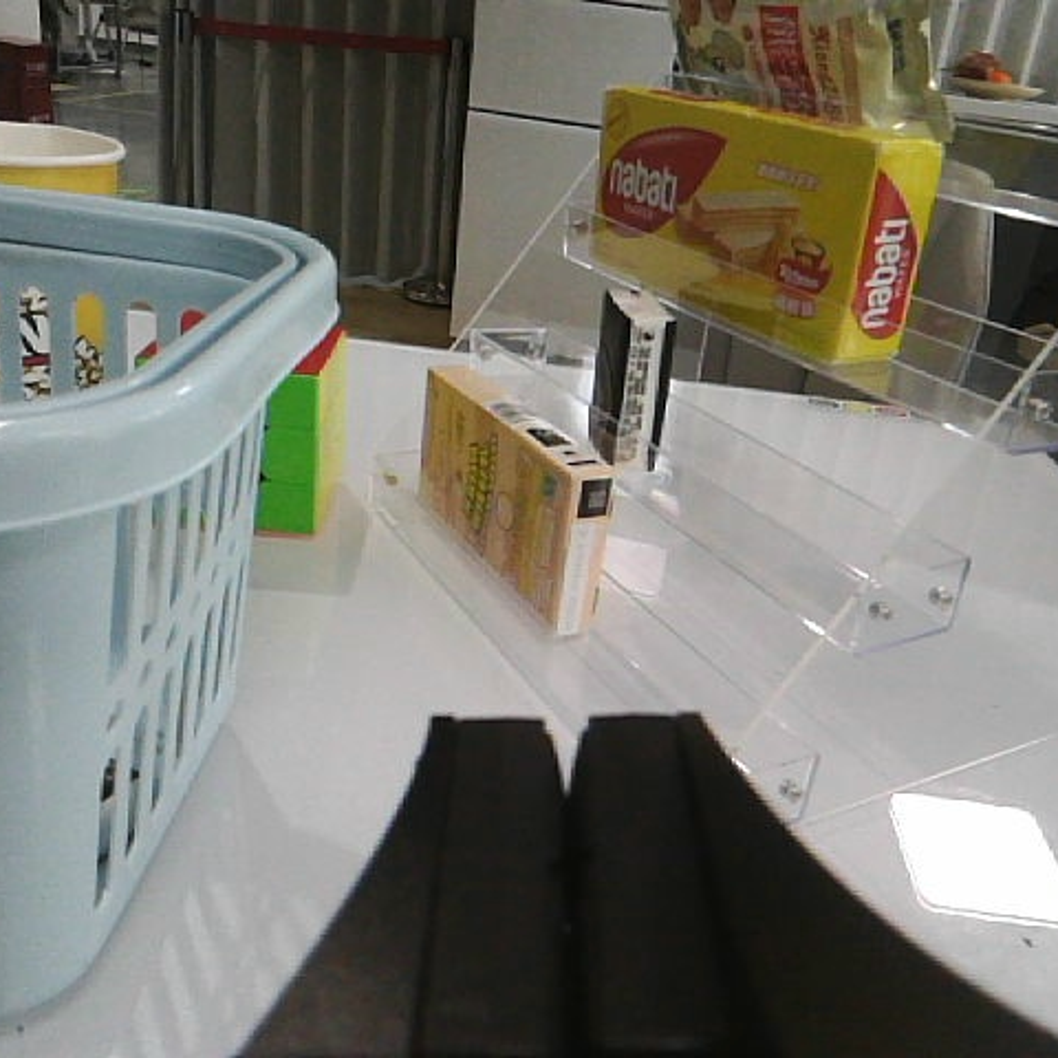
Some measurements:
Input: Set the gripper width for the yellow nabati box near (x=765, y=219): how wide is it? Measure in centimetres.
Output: 9.2 centimetres
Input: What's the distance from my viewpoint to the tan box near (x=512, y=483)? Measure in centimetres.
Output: 51.5 centimetres
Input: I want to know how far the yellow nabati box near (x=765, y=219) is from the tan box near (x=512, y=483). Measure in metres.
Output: 0.165 metres
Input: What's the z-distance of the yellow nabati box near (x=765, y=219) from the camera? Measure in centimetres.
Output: 47.5 centimetres
